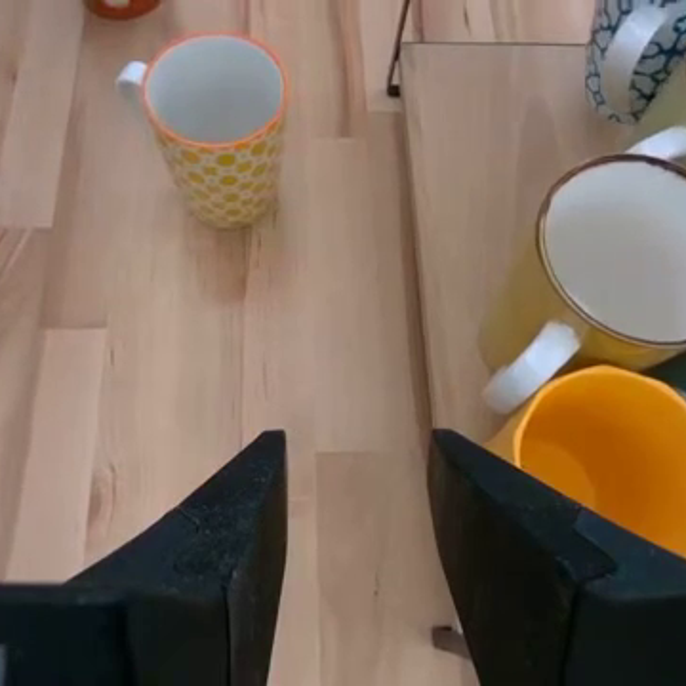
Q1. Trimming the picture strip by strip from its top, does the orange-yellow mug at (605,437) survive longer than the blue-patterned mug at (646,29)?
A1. yes

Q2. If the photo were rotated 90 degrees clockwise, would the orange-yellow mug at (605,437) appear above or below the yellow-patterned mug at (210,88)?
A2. below

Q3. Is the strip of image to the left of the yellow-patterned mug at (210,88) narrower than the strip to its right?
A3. yes

